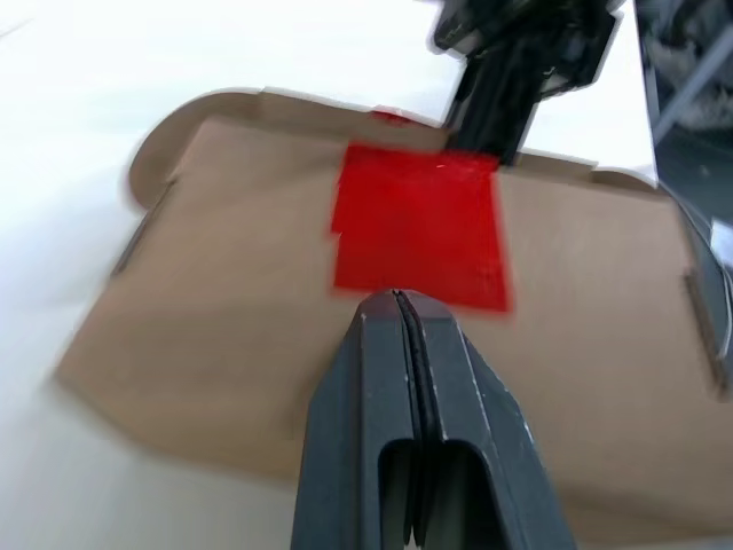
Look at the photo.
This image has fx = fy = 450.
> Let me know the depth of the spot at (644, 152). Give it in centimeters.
22.2 cm
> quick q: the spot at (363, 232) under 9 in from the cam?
yes
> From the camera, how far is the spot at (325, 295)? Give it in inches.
4.2 in
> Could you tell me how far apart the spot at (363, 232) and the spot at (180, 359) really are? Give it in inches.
2.1 in
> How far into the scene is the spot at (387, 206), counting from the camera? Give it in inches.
4.9 in
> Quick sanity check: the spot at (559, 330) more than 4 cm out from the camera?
yes
